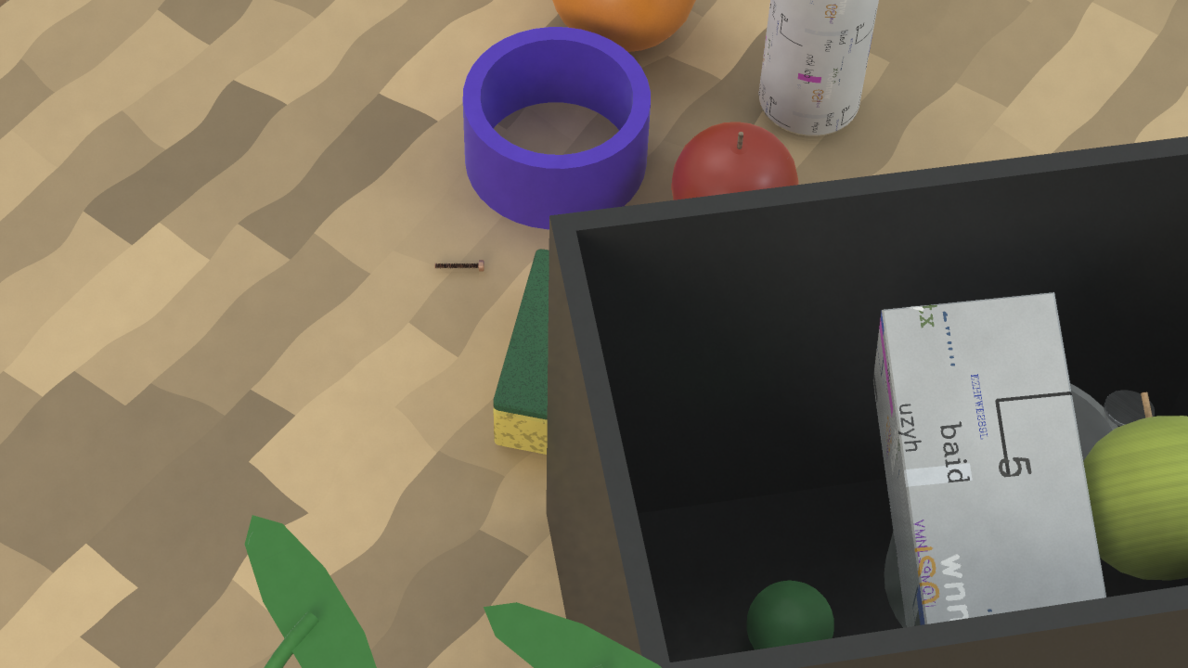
Of the ball at (789, 616) and the bolt at (462, 265), the one with the larger depth is the bolt.
The estimated depth of the coin at (1125, 407) from the camera is ninety-two centimetres.
Looking at the spot at (813, 596) and the box at (983, 459), what sits nearer the lens is the box at (983, 459).
In this image, the depth of the spot at (884, 640) is roughly seventy-four centimetres.
